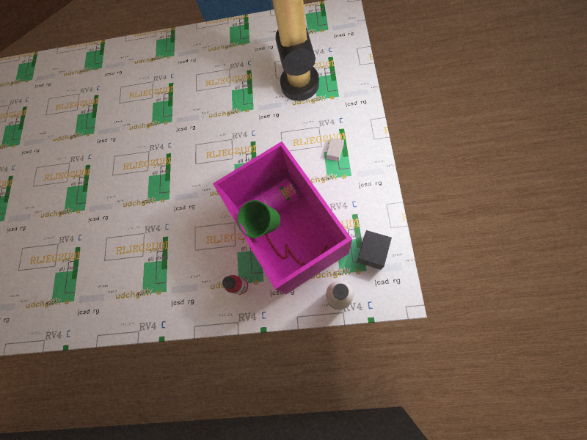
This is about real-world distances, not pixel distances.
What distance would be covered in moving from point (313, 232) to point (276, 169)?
7.97 inches

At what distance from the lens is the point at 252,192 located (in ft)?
2.946

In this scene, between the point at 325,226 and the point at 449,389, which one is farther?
the point at 449,389

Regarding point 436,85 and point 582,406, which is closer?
point 582,406

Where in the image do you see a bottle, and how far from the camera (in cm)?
(235,284), 76.4 cm

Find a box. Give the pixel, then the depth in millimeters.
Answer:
(374, 250), 784 millimeters

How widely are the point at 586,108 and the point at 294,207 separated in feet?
5.618

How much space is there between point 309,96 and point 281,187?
0.344 meters

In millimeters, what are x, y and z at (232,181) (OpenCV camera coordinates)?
(-153, -97, 792)

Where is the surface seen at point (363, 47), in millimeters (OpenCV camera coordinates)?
(232, -573, 1041)

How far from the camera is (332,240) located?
0.861 meters

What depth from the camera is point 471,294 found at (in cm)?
139.8

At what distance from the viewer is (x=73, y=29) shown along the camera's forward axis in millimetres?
2189

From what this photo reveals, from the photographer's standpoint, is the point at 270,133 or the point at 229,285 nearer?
the point at 229,285

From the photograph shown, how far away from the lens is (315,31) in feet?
3.554

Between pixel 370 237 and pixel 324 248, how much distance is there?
129mm

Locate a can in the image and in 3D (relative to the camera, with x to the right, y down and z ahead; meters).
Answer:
(279, 195), at (-0.037, -0.066, 0.848)

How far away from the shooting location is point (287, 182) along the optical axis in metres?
0.856

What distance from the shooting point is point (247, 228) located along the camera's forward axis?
743 mm

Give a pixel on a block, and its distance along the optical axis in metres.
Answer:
(334, 149), 0.914 metres

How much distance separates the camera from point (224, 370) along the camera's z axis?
56.10 inches
